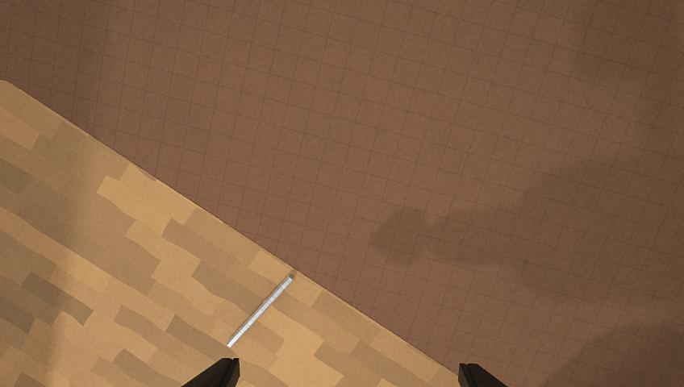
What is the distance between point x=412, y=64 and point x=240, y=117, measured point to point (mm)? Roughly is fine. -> 103 millimetres
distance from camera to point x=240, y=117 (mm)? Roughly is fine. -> 219 millimetres
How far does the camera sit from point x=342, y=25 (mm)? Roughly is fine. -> 208 millimetres
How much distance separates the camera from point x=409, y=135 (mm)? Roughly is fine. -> 218 millimetres
